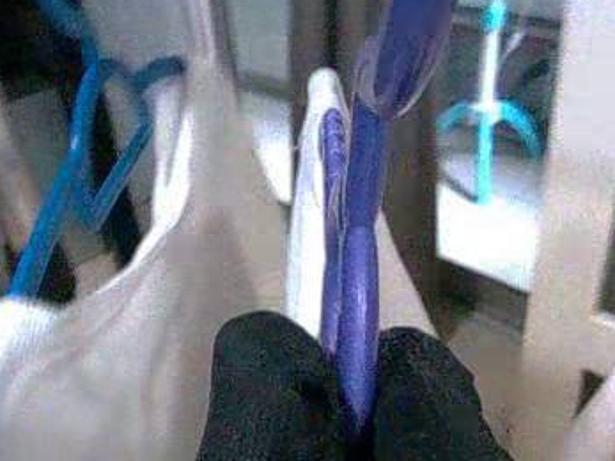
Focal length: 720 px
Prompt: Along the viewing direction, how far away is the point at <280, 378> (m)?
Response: Around 0.074 m.

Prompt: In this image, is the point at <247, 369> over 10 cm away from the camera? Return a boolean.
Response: false

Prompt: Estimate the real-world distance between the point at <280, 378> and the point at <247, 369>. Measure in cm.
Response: My estimate is 0.6 cm.

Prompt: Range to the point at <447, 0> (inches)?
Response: About 2.8 in.

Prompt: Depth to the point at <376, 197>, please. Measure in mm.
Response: Approximately 82 mm.

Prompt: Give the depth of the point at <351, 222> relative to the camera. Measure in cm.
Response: Depth: 8.4 cm.

